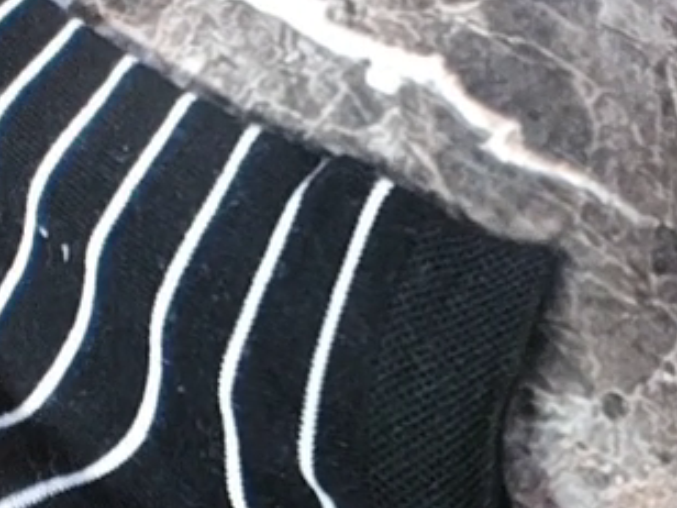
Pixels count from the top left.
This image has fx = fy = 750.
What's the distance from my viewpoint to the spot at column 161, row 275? 9.5 centimetres
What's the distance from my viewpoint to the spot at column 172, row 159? 9.7 centimetres
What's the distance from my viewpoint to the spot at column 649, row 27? 9.2 centimetres
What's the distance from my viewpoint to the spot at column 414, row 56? 9.5 centimetres
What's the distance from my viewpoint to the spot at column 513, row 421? 8.9 centimetres
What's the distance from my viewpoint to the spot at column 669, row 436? 8.6 centimetres
